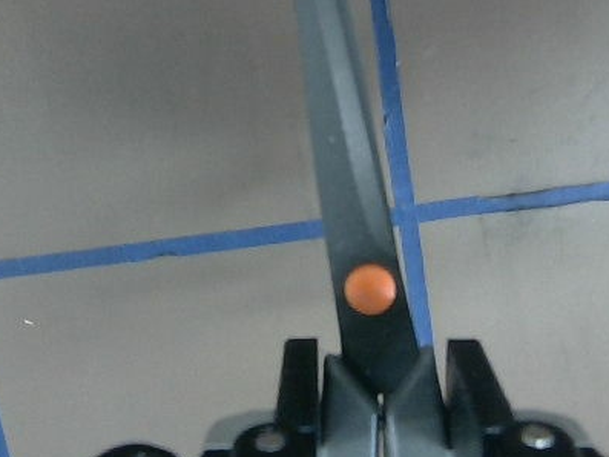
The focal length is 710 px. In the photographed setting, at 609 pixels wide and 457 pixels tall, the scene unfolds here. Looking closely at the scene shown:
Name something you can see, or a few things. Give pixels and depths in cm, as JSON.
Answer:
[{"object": "scissors", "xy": [345, 200], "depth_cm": 14.2}]

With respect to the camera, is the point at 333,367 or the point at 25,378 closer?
the point at 333,367

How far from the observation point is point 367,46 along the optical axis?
344mm

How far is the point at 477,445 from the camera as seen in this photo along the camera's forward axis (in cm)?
12.8

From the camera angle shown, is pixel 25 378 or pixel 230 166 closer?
pixel 230 166

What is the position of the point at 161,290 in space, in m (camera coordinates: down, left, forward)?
(0.032, 0.074, 0.373)

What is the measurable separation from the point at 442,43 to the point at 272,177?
0.350 ft

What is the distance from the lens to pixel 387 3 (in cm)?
33.7

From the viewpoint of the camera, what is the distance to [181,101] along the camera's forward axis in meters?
0.35

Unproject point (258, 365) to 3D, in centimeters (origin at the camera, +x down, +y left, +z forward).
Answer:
(7.2, 2.4, 38.2)

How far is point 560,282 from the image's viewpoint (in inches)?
14.28

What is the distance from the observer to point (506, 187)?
1.159 feet

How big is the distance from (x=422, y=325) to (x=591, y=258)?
9.3 centimetres

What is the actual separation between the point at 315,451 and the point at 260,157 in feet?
0.80

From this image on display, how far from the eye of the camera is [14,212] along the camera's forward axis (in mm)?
368

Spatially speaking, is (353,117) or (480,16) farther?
(480,16)

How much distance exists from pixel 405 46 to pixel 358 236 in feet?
0.73

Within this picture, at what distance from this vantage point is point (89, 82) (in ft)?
1.15
